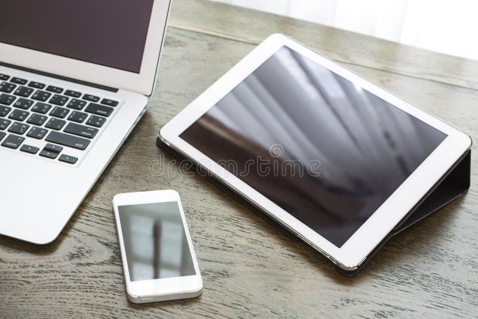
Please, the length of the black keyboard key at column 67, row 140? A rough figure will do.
4 cm end to end.
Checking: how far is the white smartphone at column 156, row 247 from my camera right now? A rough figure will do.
I'd say 67 cm.
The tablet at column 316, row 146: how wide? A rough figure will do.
Around 16 cm, I'd say.
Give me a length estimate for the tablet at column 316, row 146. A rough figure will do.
24 cm or so.
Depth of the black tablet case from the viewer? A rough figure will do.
About 70 cm.
